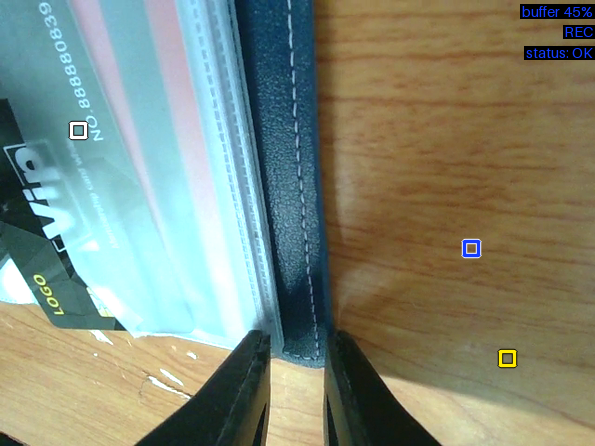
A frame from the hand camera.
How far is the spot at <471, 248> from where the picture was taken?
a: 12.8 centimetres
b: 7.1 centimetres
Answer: b
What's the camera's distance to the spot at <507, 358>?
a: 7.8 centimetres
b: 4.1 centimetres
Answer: a
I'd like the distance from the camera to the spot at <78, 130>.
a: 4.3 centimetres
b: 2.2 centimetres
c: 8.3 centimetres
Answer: c
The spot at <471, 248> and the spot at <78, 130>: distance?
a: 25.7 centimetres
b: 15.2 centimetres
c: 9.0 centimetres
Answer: c
